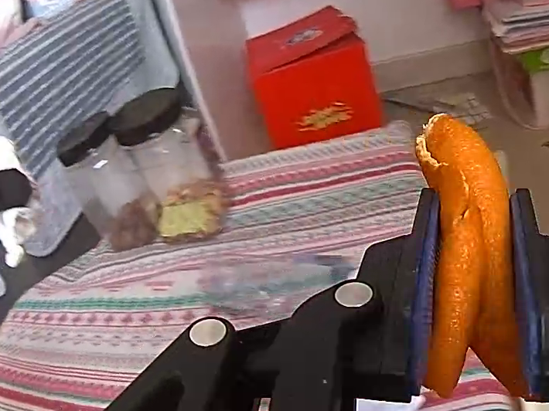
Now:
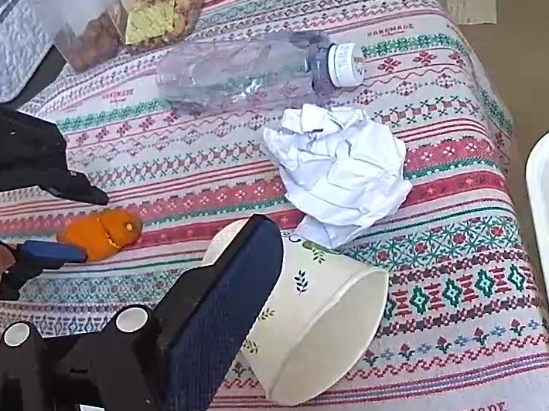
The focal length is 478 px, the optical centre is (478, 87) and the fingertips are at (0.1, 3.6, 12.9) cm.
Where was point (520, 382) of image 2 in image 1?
out of view
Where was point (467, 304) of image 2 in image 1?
out of view
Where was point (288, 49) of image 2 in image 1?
[315, 265]
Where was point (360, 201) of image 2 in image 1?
[382, 409]
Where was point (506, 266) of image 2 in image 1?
out of view
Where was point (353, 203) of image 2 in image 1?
out of view
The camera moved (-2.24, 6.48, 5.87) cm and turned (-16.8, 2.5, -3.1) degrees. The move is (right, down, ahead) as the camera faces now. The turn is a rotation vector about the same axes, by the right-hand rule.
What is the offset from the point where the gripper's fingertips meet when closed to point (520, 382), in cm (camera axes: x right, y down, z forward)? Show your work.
Same point in image 1: out of view, so can't triangulate
Depth ≈ 19.3 cm
Right of the camera ≈ 1.9 cm
Down from the camera ≈ 13.9 cm
Offset = (right, down, depth) − fingertips = (1.9, 13.9, 19.3) − (0.1, 3.6, 12.9) = (1.8, 10.3, 6.4) cm
Would the fingertips close on that exact spot? no
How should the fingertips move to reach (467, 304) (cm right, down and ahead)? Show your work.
Same point in image 1: out of view, so can't triangulate
Depth ≈ 22.6 cm
Right of the camera ≈ -0.6 cm
Down from the camera ≈ 11.1 cm
Offset = (right, down, depth) − fingertips = (-0.6, 11.1, 22.6) − (0.1, 3.6, 12.9) = (-0.7, 7.5, 9.7) cm
Would the fingertips close on that exact spot? no
